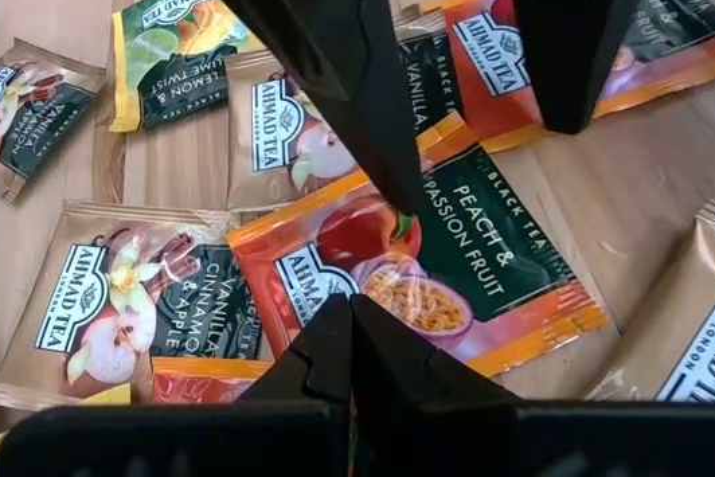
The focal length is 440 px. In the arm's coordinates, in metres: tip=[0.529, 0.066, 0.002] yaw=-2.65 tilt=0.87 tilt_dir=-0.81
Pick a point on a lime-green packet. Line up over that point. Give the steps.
Lime-green packet: pixel (178, 31)
Going straight down, the gripper lands at: (359, 314)
Error right in the image: about -0.067 m
Error up in the image: about 0.120 m
Image right, in the arm's axes = (cos(yaw), sin(yaw)) = (cos(-2.65), sin(-2.65)) = (-0.882, -0.472)
Image up, in the arm's axes = (-sin(yaw), cos(yaw)) = (0.472, -0.882)
Move = error right * image right + error up * image up = -0.067 * (-0.882, -0.472) + 0.120 * (0.472, -0.882) = (0.116, -0.074) m
Target = tip + move = (0.529, 0.066) + (0.116, -0.074) = (0.645, -0.008) m
Length of the move = sqrt(0.116^2 + (-0.074)^2) = 0.138 m
Lined up before the move (within 0.02 m)? 0.138 >= 0.02, so no
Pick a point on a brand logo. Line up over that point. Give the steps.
Brand logo: pixel (79, 296)
Going straight down, the gripper lands at: (359, 314)
Error right in the image: about -0.089 m
Error up in the image: about 0.011 m
Image right, in the arm's axes = (cos(yaw), sin(yaw)) = (cos(-2.65), sin(-2.65)) = (-0.882, -0.472)
Image up, in the arm's axes = (-sin(yaw), cos(yaw)) = (0.472, -0.882)
Move = error right * image right + error up * image up = -0.089 * (-0.882, -0.472) + 0.011 * (0.472, -0.882) = (0.084, 0.032) m
Target = tip + move = (0.529, 0.066) + (0.084, 0.032) = (0.613, 0.098) m
Length of the move = sqrt(0.084^2 + 0.032^2) = 0.090 m
Lined up before the move (within 0.02 m)? 0.090 >= 0.02, so no
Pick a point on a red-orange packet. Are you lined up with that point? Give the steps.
Red-orange packet: pixel (461, 268)
Going straight down, the gripper lands at: (359, 314)
Error right in the image: about 0.027 m
Error up in the image: about 0.010 m
Image right, in the arm's axes = (cos(yaw), sin(yaw)) = (cos(-2.65), sin(-2.65)) = (-0.882, -0.472)
Image up, in the arm's axes = (-sin(yaw), cos(yaw)) = (0.472, -0.882)
Move = error right * image right + error up * image up = 0.027 * (-0.882, -0.472) + 0.010 * (0.472, -0.882) = (-0.019, -0.022) m
Target = tip + move = (0.529, 0.066) + (-0.019, -0.022) = (0.510, 0.044) m
Length of the move = sqrt((-0.019)^2 + (-0.022)^2) = 0.029 m
Lined up (within 0.02 m)? 0.029 >= 0.02, so no
